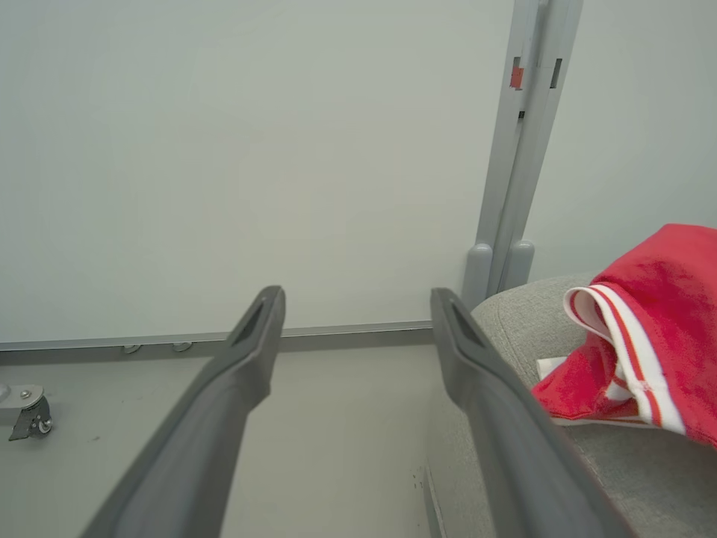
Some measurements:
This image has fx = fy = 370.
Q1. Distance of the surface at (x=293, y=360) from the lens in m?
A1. 0.650m

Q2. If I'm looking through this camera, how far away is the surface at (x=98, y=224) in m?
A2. 0.488m

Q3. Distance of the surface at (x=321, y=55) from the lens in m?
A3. 0.404m

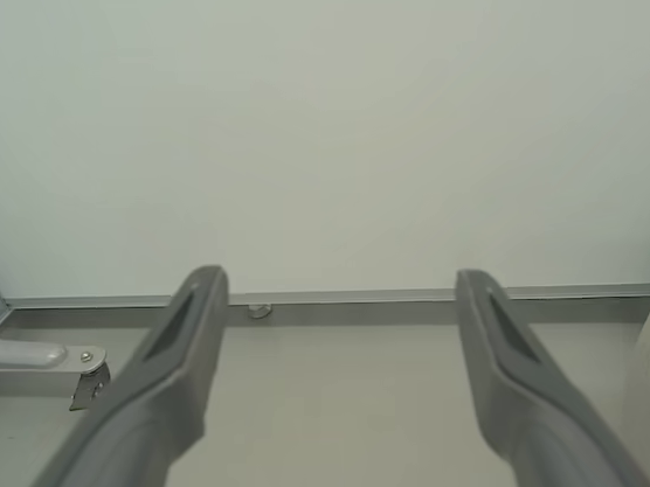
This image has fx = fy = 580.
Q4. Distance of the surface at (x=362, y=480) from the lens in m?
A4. 0.578m

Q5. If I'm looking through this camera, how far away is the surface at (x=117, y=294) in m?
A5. 0.775m

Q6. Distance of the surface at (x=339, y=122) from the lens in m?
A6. 0.593m

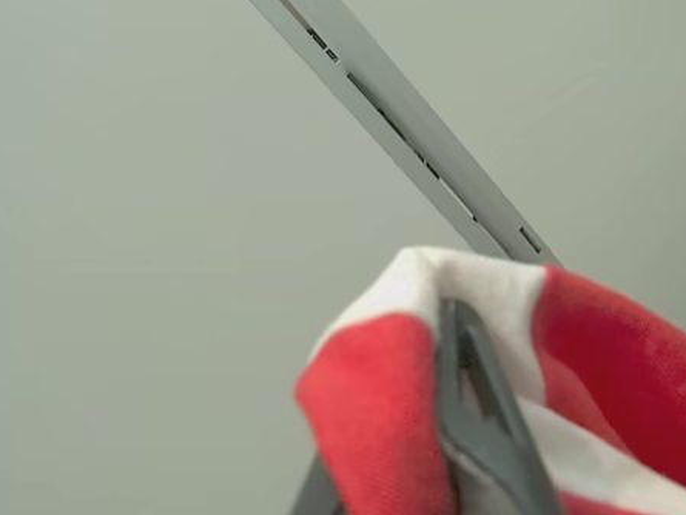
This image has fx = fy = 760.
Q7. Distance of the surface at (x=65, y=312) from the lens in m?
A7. 0.488m

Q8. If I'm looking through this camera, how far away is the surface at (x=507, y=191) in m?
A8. 0.734m

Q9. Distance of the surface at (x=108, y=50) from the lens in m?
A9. 0.545m

